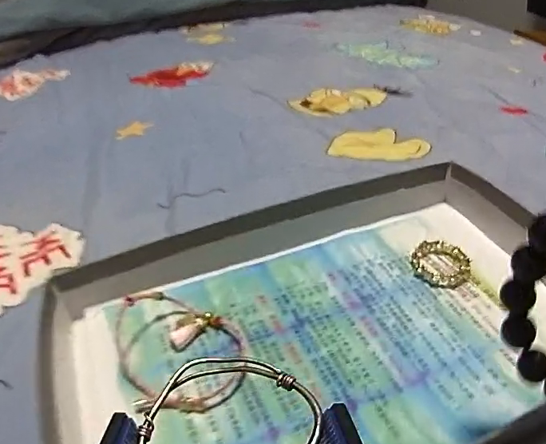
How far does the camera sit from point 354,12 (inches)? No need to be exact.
43
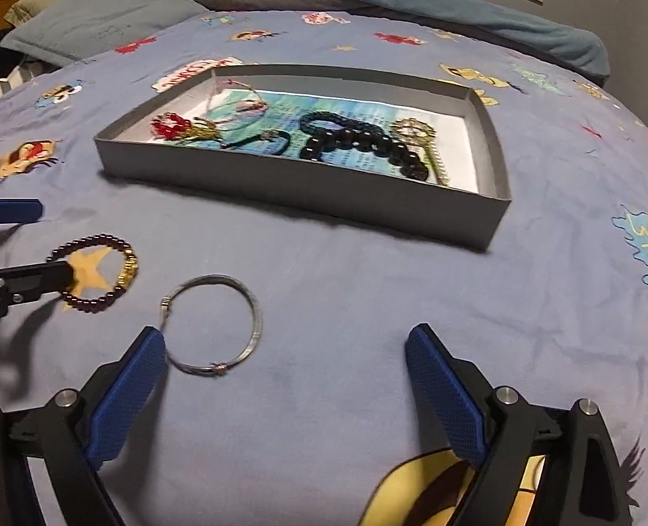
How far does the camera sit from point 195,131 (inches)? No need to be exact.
10
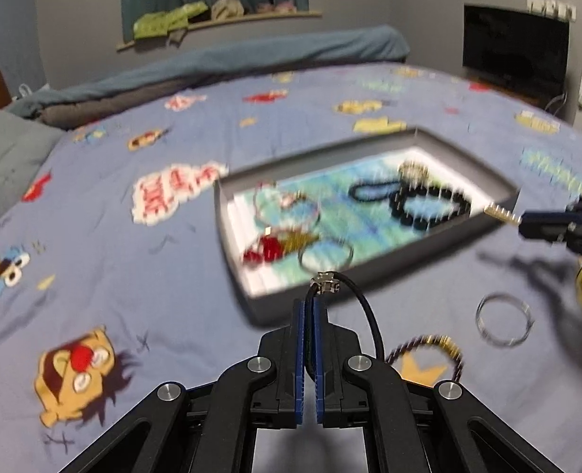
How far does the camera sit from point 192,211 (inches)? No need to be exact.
13
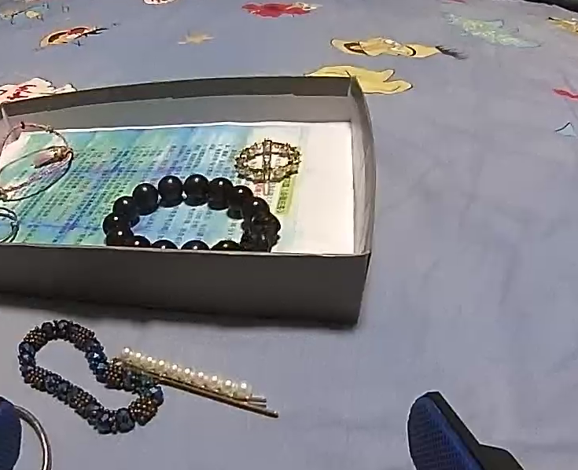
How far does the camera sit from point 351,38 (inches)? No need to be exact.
22
